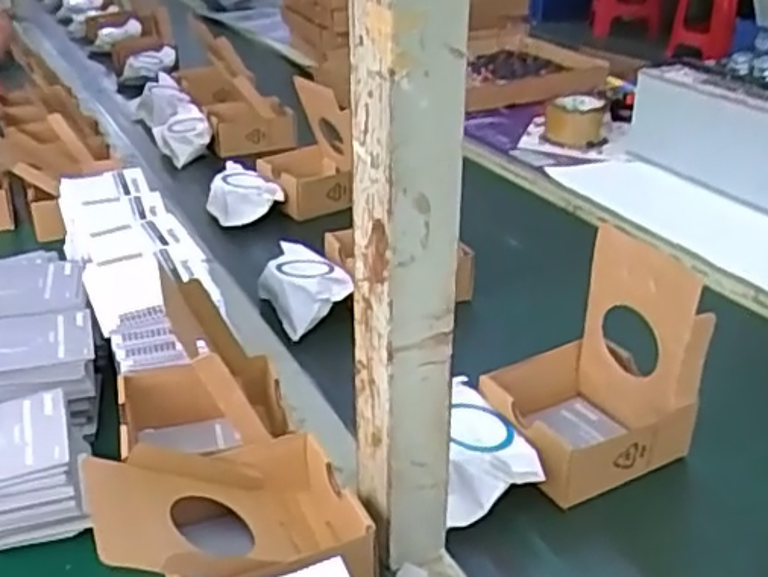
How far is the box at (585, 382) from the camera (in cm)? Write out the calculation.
Edges: (701, 281), (540, 488)
True size: about 18.0 cm
Apparent size = sqrt((701 - 540)^2 + (488 - 281)^2) = 262 px
Focal length: about 870 px
Distance from the camera = focal length * true size / apparent size = 870 * 18.0 / 262 = 59.8 cm
